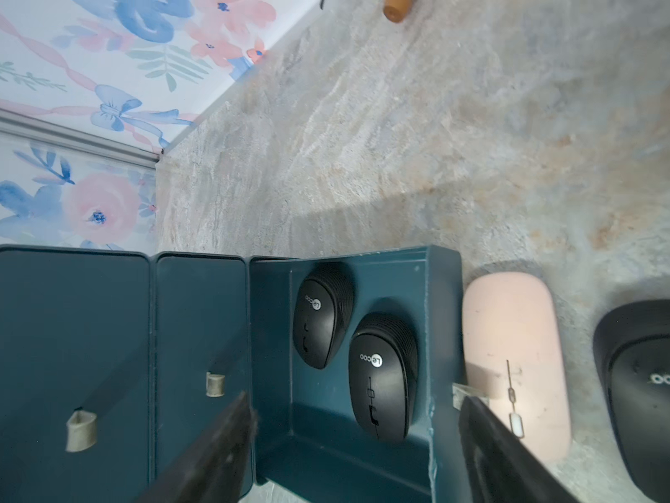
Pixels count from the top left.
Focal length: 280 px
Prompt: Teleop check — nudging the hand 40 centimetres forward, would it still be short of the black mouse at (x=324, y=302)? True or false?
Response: False.

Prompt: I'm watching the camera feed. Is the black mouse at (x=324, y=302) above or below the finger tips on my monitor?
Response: Above.

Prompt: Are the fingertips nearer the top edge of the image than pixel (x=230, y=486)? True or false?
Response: True.

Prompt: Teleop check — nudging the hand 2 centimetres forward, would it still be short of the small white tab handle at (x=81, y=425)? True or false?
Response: True.

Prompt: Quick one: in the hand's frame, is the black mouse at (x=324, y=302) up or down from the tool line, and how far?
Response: Down: 7.2 centimetres.

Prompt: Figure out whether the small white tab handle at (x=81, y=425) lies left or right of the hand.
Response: Left.

